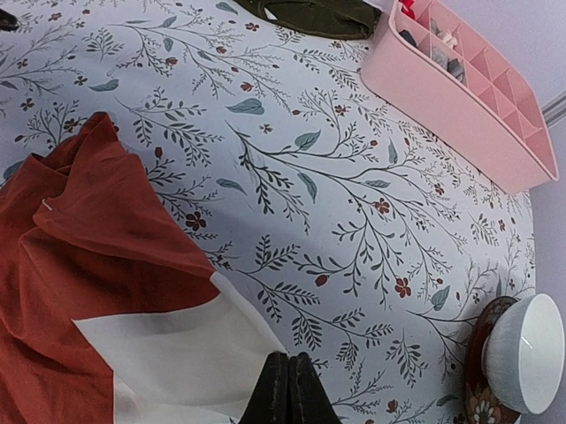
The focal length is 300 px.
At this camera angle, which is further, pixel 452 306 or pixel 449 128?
pixel 449 128

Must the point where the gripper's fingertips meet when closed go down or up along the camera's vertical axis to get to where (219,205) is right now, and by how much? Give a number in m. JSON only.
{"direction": "up", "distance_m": 0.056}

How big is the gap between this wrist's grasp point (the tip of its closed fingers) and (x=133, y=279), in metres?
0.082

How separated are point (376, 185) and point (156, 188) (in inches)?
7.47

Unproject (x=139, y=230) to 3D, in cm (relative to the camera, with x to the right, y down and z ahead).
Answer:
(-7.1, 1.0, 13.5)

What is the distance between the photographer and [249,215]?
0.220 m

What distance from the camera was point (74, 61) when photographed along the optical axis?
214 millimetres

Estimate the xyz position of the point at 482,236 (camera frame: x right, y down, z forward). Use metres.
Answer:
(0.234, 0.031, 0.303)

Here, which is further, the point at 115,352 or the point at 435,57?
the point at 435,57

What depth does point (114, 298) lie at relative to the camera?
0.389 ft

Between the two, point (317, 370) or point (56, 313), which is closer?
point (56, 313)

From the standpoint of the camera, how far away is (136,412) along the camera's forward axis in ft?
0.447

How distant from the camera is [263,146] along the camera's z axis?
0.245 m

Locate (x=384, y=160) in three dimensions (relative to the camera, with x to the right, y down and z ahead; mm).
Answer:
(99, -49, 286)

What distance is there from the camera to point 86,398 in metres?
0.127

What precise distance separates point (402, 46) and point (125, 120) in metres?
0.259

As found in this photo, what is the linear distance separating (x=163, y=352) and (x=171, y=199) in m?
0.119

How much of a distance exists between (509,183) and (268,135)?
332 mm

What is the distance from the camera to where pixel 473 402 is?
0.214 m

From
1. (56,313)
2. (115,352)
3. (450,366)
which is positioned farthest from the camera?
(450,366)

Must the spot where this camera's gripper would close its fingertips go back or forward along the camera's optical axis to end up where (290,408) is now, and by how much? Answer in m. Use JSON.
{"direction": "back", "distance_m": 0.029}

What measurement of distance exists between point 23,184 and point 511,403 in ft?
1.381

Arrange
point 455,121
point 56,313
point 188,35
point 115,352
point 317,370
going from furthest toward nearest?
1. point 455,121
2. point 188,35
3. point 317,370
4. point 56,313
5. point 115,352

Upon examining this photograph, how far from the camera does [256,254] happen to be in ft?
0.696

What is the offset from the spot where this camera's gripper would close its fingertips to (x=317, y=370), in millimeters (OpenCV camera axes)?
(23, 64, 102)

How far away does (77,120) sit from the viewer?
0.198 metres

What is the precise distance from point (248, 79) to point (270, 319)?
0.212 meters
